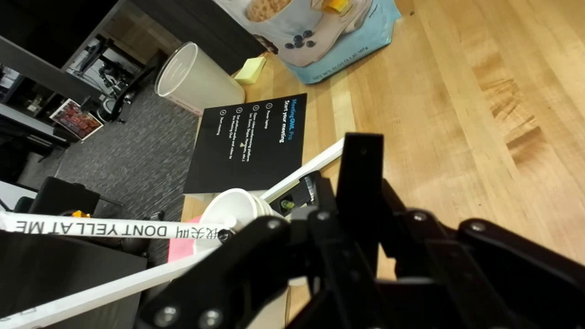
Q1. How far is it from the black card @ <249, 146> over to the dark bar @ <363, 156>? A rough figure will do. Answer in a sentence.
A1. My estimate is 35 cm.

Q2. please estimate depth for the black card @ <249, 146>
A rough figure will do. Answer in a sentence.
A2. The depth is 48 cm.

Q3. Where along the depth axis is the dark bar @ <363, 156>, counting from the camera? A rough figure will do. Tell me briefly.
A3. Close to 15 cm.

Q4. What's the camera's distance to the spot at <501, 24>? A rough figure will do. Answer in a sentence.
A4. It's 34 cm away.

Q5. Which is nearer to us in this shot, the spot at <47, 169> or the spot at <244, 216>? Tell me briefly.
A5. Should be the spot at <244, 216>.

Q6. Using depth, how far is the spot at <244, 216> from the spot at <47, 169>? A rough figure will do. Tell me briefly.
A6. 722 cm

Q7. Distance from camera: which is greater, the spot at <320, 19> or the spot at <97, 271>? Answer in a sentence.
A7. The spot at <97, 271> sits farther back.

